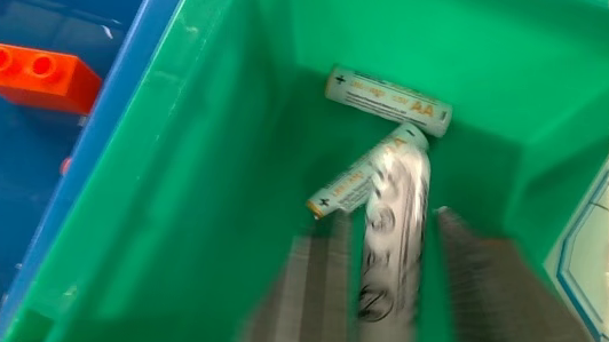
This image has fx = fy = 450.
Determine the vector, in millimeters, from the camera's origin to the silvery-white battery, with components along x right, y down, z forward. (10, -41, 181)
